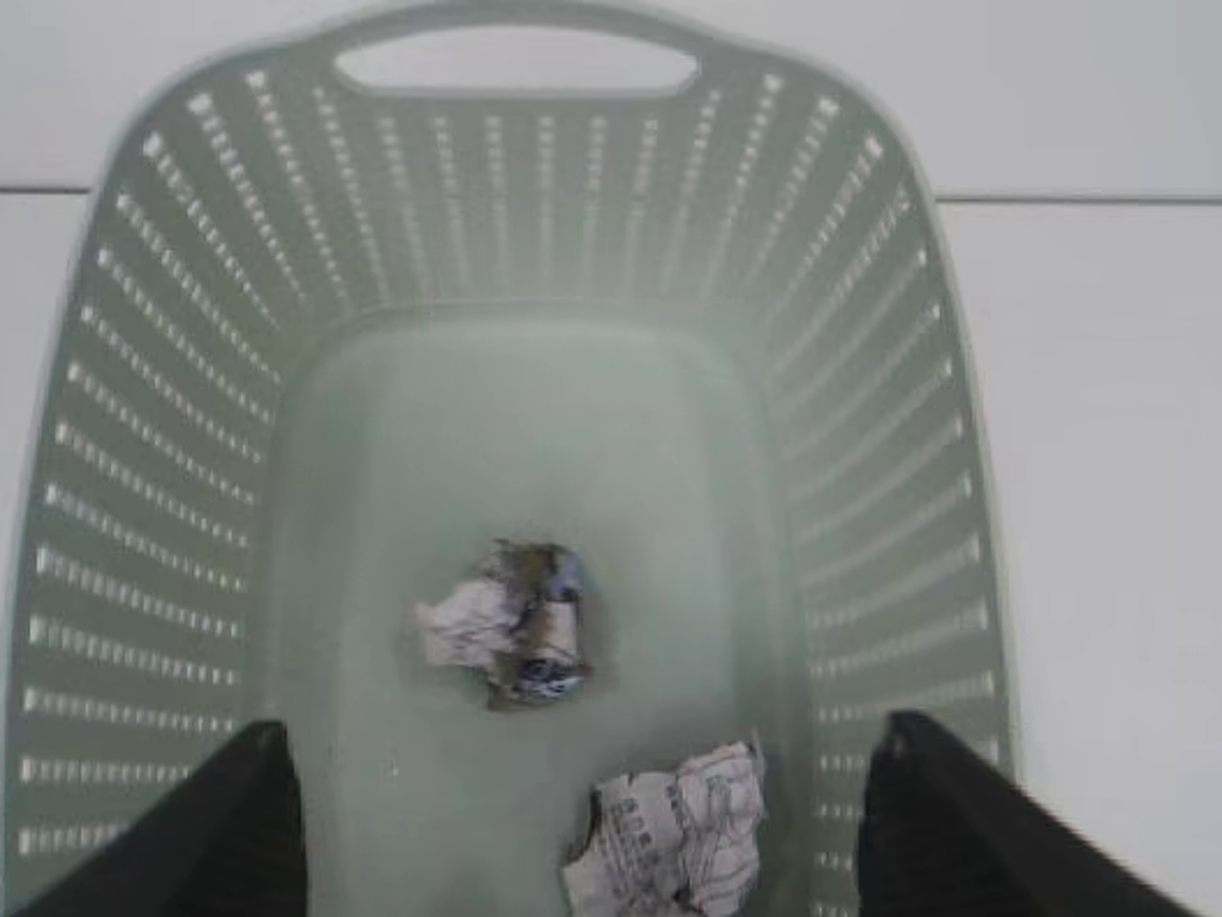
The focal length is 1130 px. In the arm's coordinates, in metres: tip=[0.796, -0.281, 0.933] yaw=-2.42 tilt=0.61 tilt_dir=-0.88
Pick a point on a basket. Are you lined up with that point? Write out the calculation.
Basket: at (385, 329)
Where the gripper would land if lowered vertically: (555, 734)
Offset right in the image ≈ -0.042 m
Offset up in the image ≈ 0.101 m
Image right, in the arm's axes = (cos(yaw), sin(yaw)) = (cos(-2.42), sin(-2.42)) = (-0.751, -0.661)
Image up, in the arm's axes = (-sin(yaw), cos(yaw)) = (0.661, -0.751)
Move = offset right × image right + offset up × image up = -0.042 × (-0.751, -0.661) + 0.101 × (0.661, -0.751) = (0.098, -0.048) m
New position = tip + move = (0.796, -0.281) + (0.098, -0.048) = (0.894, -0.329) m
Distance to move = √(0.098² + (-0.048)²) = 0.109 m
Lined up (within 0.02 m)? 0.109 ≥ 0.02, so no
